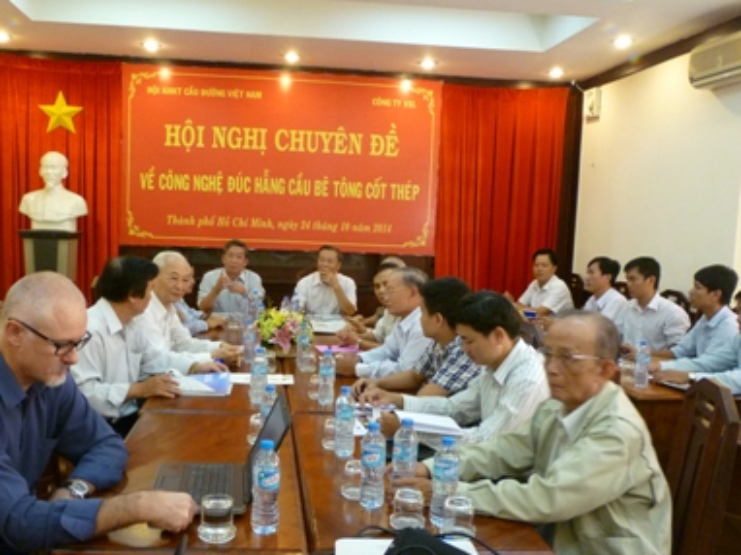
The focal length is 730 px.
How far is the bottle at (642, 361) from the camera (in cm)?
363.2
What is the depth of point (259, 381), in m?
2.859
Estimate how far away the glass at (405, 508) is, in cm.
179.6
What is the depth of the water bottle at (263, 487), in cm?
169.4
